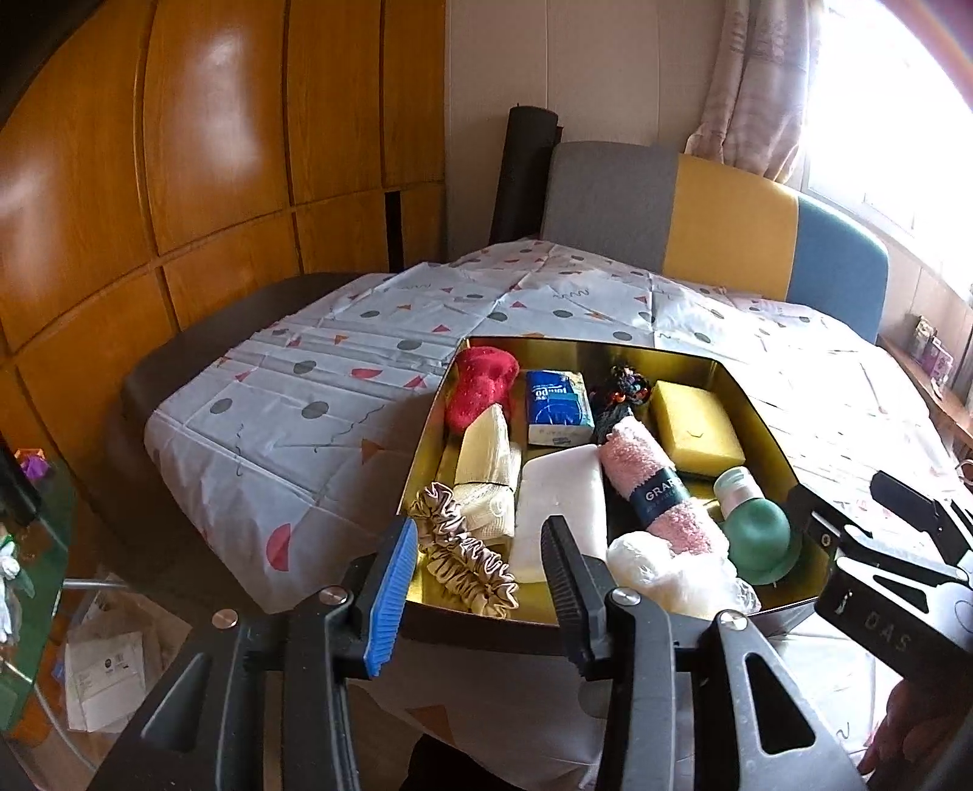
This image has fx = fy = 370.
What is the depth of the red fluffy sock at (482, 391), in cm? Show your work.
Actual span: about 5.0 cm
Edges: (454, 386), (509, 397)
Span in pixels = sqrt((509 - 454)^2 + (397 - 386)^2) = 56 px
Depth = focal length * actual span / span in pixels = 370 * 5.0 / 56 = 33.0 cm
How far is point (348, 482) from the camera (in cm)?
28.0
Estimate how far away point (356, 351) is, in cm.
44.8
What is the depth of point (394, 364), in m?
0.422
